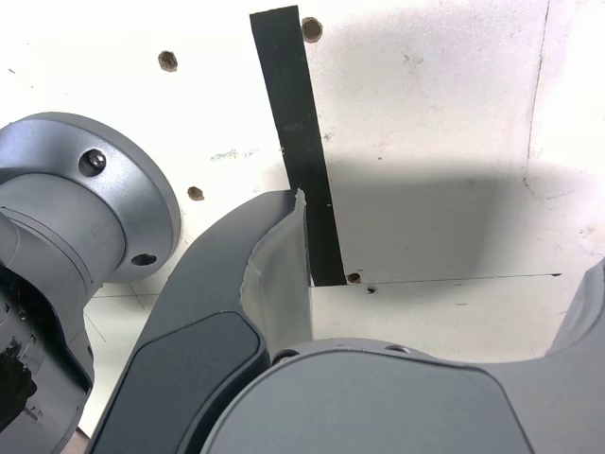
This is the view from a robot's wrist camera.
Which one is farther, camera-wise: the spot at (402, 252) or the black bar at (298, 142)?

the spot at (402, 252)

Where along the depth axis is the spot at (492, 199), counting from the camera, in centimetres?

18.1 centimetres

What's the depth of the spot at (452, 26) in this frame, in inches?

5.6 inches

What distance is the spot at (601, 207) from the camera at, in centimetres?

17.7 centimetres

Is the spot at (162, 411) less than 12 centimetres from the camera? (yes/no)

yes

